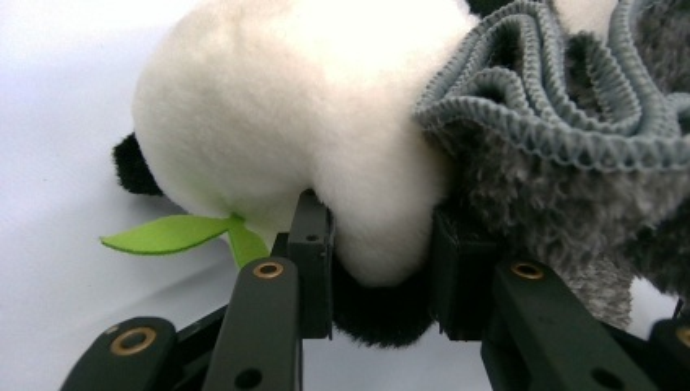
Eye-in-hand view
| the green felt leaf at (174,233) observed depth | 4.7 inches |
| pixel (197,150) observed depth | 3.9 inches |
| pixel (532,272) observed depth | 2.7 inches |
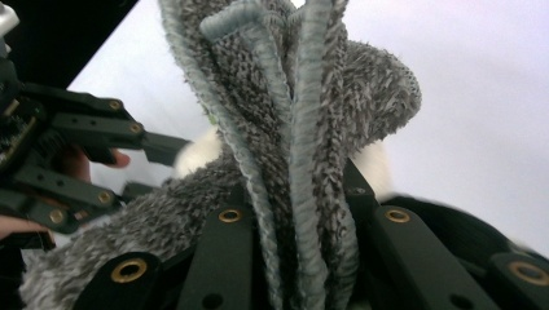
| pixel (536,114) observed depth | 6.8 inches |
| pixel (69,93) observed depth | 6.9 inches |
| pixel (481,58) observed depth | 7.6 inches |
